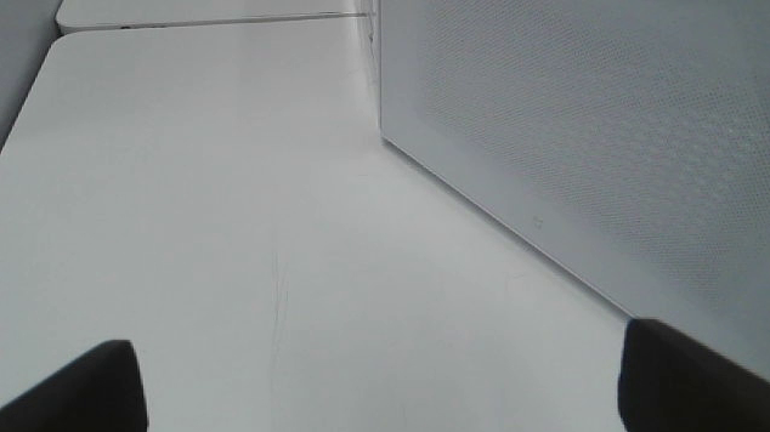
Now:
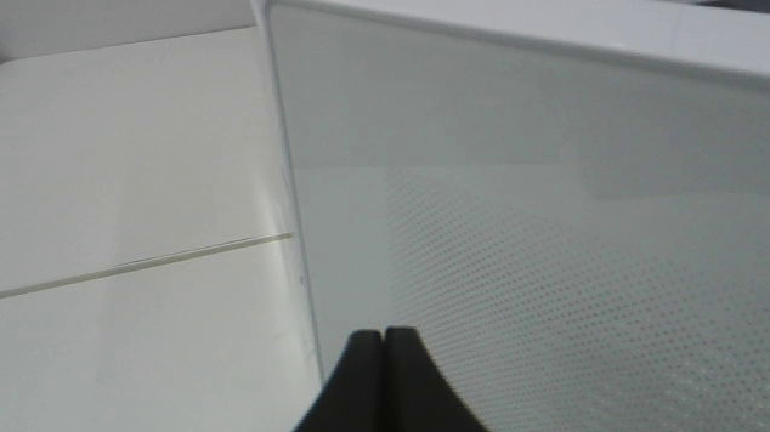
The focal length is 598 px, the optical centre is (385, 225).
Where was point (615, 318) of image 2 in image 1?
[505, 3]
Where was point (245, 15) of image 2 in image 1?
out of view
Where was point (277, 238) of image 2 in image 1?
[355, 15]
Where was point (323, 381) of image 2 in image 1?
[379, 66]
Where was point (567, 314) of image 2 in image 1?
[489, 4]
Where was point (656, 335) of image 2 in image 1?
[517, 9]
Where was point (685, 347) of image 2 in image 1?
[526, 13]
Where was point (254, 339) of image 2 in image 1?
[335, 71]
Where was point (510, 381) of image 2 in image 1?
[466, 46]
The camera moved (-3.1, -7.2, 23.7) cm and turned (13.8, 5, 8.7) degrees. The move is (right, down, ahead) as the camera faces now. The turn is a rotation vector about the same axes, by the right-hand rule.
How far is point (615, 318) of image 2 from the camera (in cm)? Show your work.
In image 1: (505, 3)
Lens distortion: small
Corrected for the turn = (505, 3) rotated by (-13.8, -5, -8.7) degrees = (424, 147)
Parallax in x = 424 - 615 = -191 px
Pixels from centre = 424 - 385 = 39 px
Depth = (focal length * move right - pixels from centre * move ahead) / parallax = (598 * (-3.1) - 39 * 23.7) / (-191) = (-1853.8 - 924.3) / (-191) = -2778.1 / (-191) = 14.5 cm
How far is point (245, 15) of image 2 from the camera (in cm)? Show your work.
In image 1: out of view, so can't triangulate
Depth ≈ 91.2 cm
